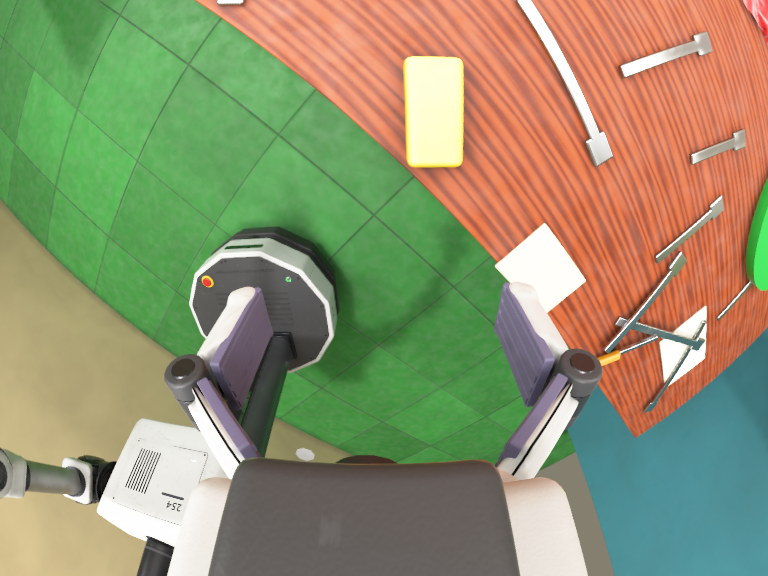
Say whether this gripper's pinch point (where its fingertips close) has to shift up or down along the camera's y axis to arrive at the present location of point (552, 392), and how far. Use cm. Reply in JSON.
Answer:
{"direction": "down", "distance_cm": 2.0}

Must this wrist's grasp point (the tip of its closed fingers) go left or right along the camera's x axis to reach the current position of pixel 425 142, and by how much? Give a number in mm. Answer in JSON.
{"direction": "right", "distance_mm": 43}

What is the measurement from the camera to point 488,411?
1.865m

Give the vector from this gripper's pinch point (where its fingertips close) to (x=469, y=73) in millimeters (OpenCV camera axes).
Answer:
(93, -239, 167)

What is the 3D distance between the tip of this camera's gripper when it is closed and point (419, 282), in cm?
123.6

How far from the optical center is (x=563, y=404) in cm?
8.2

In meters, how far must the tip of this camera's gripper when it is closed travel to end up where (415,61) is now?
0.269

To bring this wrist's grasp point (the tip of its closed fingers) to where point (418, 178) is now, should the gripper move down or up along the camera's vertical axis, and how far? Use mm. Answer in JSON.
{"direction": "up", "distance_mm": 134}

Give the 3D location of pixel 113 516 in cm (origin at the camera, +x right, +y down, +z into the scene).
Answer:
(-56.0, 47.3, 42.0)

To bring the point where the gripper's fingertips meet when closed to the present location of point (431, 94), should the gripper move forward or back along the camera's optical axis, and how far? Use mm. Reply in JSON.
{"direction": "forward", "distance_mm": 157}

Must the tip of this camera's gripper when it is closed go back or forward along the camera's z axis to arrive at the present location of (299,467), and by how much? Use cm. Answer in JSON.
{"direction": "back", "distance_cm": 10.3}

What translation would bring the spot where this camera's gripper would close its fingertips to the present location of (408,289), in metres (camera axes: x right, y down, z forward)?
(0.101, -0.002, 1.246)

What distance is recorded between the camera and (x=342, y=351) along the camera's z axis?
1.578 m

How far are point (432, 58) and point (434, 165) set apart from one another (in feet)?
0.374

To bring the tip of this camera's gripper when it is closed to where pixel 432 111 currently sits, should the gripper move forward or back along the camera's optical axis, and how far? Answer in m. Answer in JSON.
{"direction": "forward", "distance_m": 0.167}

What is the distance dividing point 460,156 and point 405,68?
10.8cm

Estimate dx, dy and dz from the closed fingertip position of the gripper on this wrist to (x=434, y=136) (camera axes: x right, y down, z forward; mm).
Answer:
(52, -163, 181)

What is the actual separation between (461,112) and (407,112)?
5.5 centimetres

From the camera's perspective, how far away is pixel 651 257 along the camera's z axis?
1.384 ft

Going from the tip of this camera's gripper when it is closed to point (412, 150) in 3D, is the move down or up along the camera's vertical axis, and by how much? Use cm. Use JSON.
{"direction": "up", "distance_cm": 15.0}
